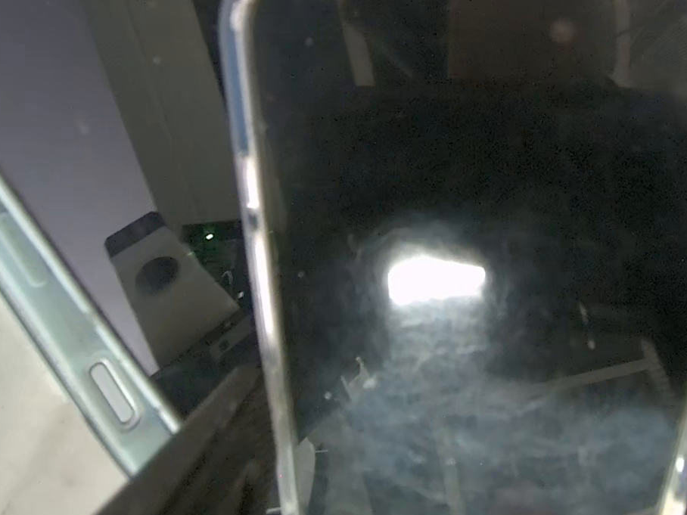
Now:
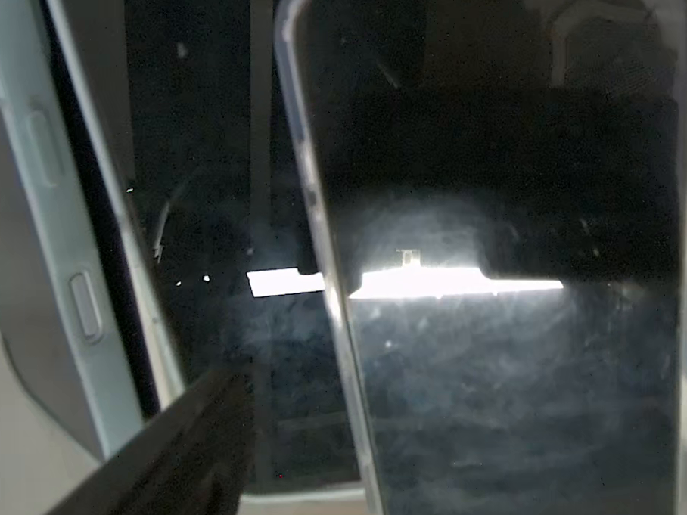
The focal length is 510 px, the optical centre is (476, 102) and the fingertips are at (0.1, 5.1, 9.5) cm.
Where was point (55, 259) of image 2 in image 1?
[65, 354]
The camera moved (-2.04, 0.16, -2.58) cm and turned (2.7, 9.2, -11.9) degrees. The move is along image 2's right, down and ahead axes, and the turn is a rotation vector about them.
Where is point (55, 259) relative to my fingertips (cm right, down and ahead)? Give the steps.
Match in image 1: (65, 354)
Lens distortion: small
With the camera's turn undone = (65, 354) rotated by (-2.7, -9.2, 11.9) degrees = (-163, 313)
Disparity in x = -163 - 55 = -218 px
Pixels from centre = -163 - 476 = -639 px
Depth = (focal length * move right - pixels from centre * move ahead) / disparity = (510 * (-2.04) - (-639) * (-2.58)) / (-218) = (-1040.4 - 1648.62) / (-218) = -2689.02 / (-218) = 12.3 cm
Right of the camera: about -10.2 cm
Down from the camera: about 3.5 cm
From the fingertips = (right, down, depth) - fingertips = (-10.2, 3.5, 12.3) - (0.1, 5.1, 9.5) = (-10.3, -1.6, 2.8) cm
Between the fingers? no
